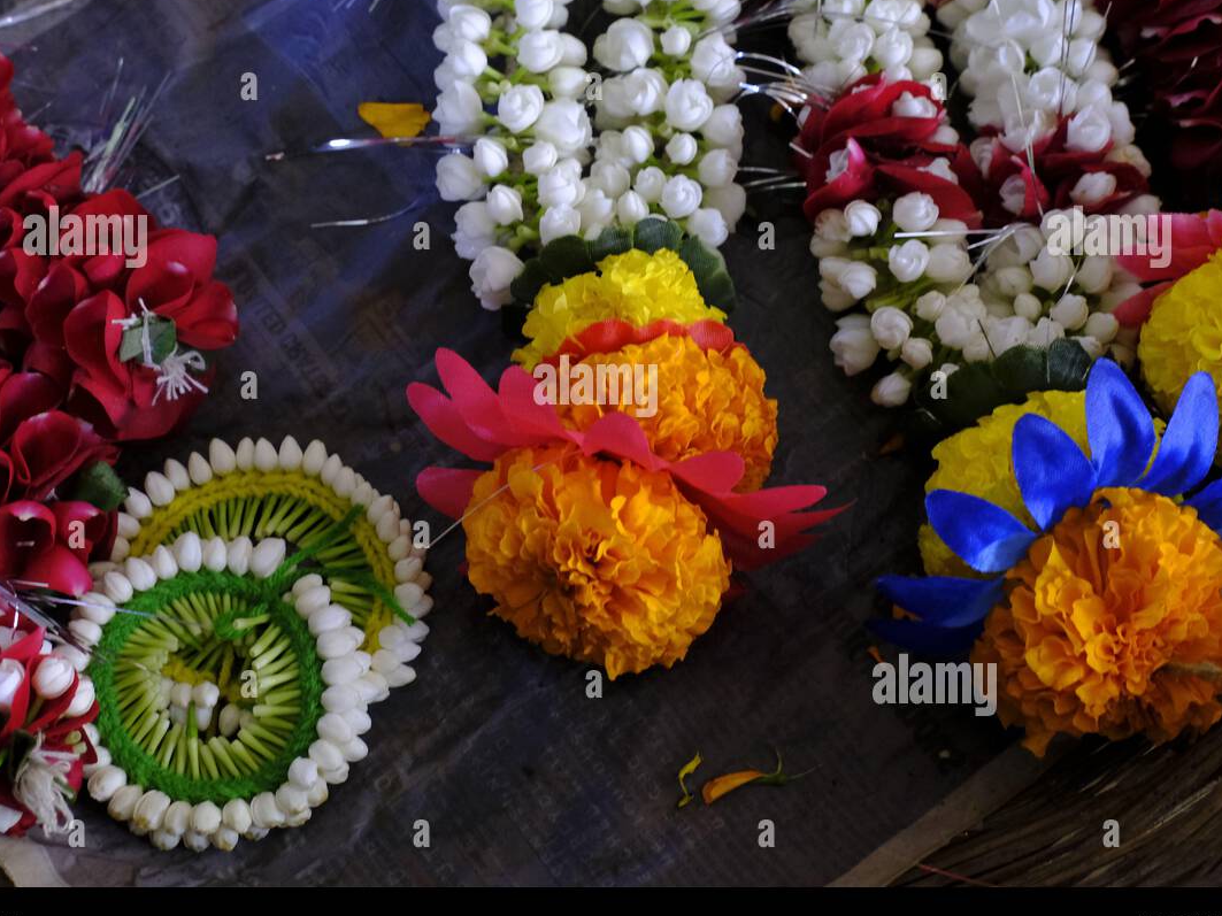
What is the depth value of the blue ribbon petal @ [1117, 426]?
0.474 m
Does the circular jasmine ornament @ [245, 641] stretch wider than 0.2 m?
no
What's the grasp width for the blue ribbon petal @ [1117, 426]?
0.014 m
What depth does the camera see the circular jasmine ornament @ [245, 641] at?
0.520 m
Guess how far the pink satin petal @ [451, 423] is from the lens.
0.498 m
